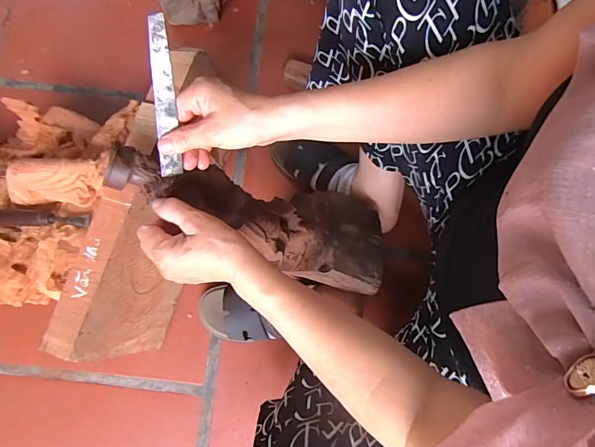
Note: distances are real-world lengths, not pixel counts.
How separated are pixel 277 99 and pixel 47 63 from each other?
0.658 metres

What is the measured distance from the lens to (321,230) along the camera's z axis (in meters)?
0.475

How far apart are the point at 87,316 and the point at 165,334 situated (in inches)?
8.65

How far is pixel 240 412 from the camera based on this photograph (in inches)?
23.52

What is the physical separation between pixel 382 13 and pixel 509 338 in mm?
322

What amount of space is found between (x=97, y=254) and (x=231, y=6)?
0.566 metres

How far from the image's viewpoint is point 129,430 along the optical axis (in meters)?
0.592

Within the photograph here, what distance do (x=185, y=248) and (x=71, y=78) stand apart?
2.021 feet

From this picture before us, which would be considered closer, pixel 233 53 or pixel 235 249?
pixel 235 249

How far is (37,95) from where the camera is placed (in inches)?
27.49

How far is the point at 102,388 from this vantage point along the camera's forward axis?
1.977ft

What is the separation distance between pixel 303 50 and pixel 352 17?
0.353 meters

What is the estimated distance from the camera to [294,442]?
15.35 inches

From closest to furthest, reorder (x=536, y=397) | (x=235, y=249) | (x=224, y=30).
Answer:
1. (x=536, y=397)
2. (x=235, y=249)
3. (x=224, y=30)

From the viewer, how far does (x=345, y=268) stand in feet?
1.537

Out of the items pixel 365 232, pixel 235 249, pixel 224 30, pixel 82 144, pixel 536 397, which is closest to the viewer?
pixel 536 397

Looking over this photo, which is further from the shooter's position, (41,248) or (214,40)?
(214,40)

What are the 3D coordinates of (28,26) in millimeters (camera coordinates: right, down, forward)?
(-536, -391, 733)

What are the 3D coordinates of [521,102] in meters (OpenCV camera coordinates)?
(0.178, -0.096, 0.293)

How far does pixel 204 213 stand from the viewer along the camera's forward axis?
0.360 meters

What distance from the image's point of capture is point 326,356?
0.311 meters

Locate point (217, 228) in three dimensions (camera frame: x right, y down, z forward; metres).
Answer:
(-0.077, 0.005, 0.351)

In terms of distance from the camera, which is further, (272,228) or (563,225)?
(272,228)
